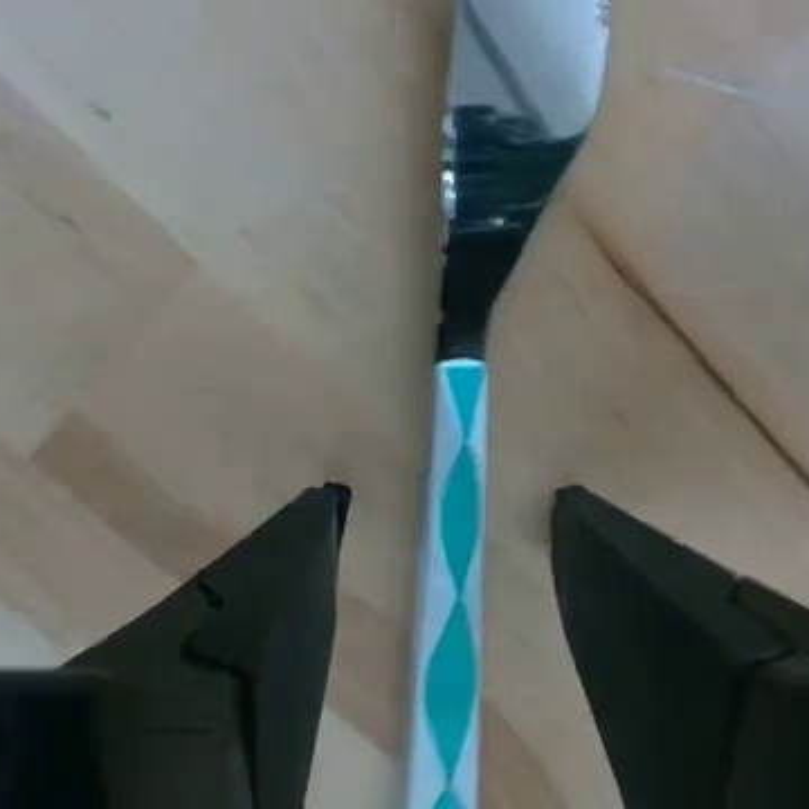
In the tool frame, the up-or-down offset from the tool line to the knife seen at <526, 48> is 64 millimeters up.
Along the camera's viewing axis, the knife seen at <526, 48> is 87 millimeters out.
